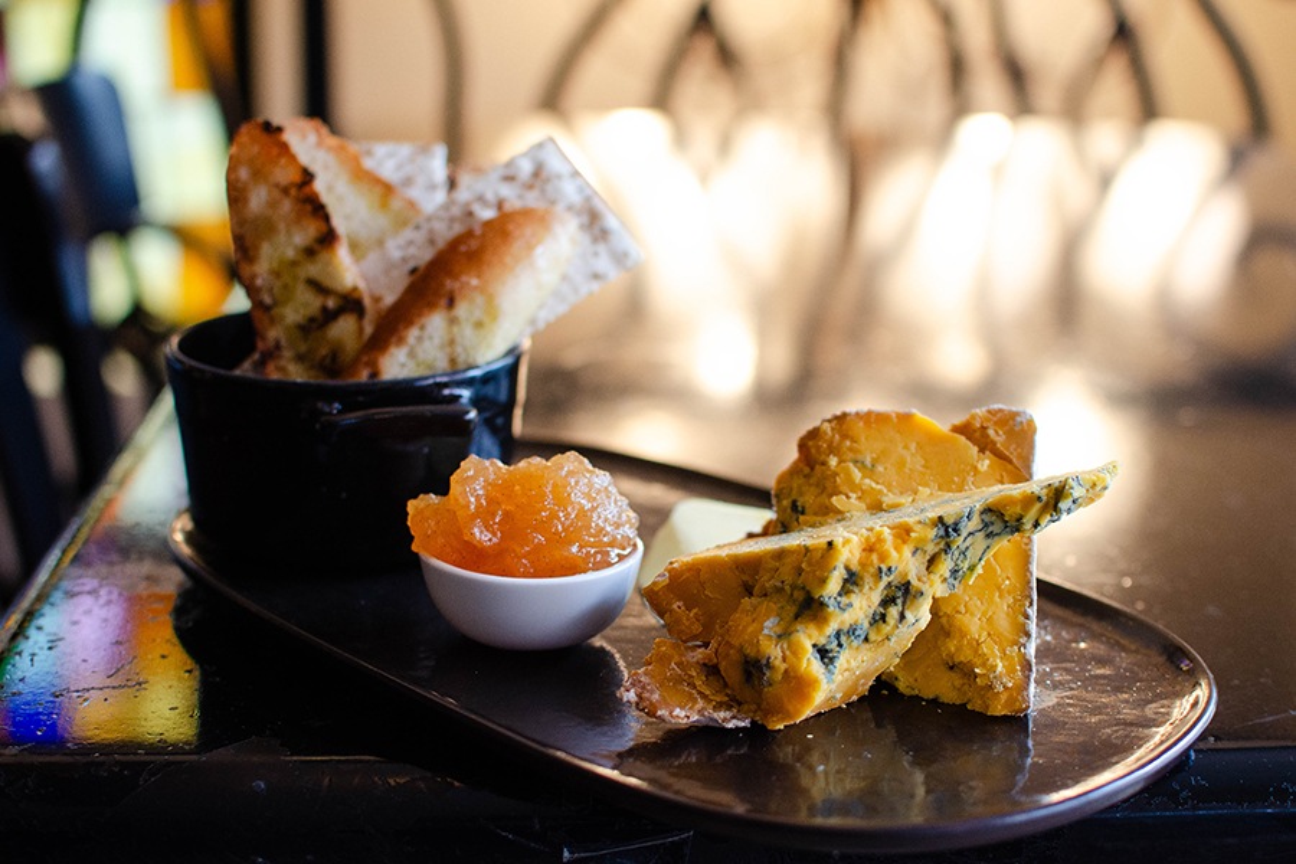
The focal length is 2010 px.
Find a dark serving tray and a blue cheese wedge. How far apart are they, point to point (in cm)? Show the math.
Dark serving tray: at (789, 768), depth ≈ 50.2 cm
Blue cheese wedge: at (825, 602), depth ≈ 51.3 cm
Gap across the image ≈ 4.2 cm
Depth gap = 51.3 - 50.2 = 1.1 cm
Total distance = √(gap across the image² + depth gap²) = √(4.2² + 1.1²) = 4.3 cm
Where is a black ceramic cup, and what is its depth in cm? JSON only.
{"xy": [324, 450], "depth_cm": 59.2}
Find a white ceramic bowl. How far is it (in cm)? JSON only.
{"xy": [532, 604], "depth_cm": 54.4}
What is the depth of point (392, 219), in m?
0.670
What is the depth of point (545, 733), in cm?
51.0
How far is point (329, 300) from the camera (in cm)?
62.0
